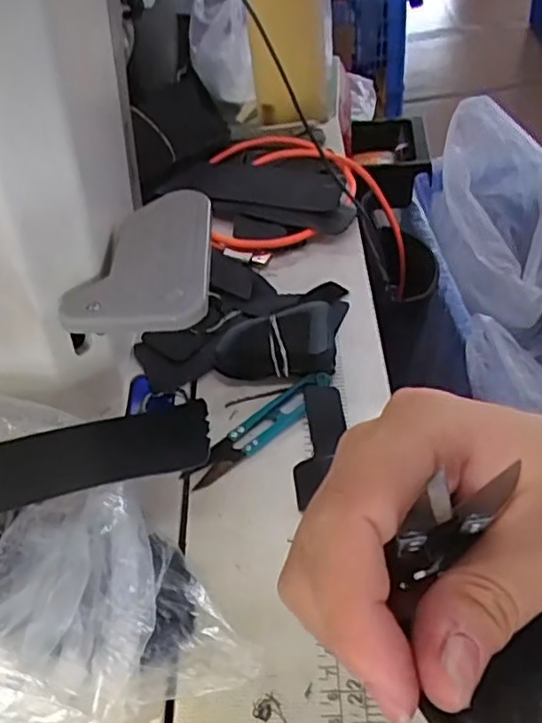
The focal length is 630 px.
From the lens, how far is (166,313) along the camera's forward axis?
11.93 inches

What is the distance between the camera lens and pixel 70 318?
0.979 ft

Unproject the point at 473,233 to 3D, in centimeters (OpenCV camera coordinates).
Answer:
(21.2, -13.2, 68.4)

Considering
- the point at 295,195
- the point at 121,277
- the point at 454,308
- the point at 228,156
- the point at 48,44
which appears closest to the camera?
the point at 48,44

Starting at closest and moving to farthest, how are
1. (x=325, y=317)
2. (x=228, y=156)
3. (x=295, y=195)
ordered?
1. (x=325, y=317)
2. (x=295, y=195)
3. (x=228, y=156)

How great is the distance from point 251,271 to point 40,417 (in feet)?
0.650

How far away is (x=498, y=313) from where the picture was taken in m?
0.725

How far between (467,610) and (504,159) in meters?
0.712

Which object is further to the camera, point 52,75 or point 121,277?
point 121,277

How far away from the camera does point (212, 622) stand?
0.276 m

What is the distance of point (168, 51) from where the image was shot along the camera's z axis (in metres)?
0.688

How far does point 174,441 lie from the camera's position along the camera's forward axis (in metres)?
0.305

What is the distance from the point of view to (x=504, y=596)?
5.34 inches

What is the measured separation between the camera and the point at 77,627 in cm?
24.1

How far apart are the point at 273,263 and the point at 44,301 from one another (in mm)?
202

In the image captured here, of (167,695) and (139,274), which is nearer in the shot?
(167,695)

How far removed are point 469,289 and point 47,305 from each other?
1.801 feet

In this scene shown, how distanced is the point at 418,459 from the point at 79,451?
0.205 meters

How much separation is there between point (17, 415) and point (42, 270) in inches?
2.95

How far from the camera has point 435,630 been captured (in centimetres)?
12.6

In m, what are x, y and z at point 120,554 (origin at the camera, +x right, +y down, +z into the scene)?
(-0.064, 0.082, 0.259)

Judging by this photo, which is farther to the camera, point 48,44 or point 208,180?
point 208,180

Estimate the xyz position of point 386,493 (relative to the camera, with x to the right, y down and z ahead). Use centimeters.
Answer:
(2.5, 2.9, 13.7)
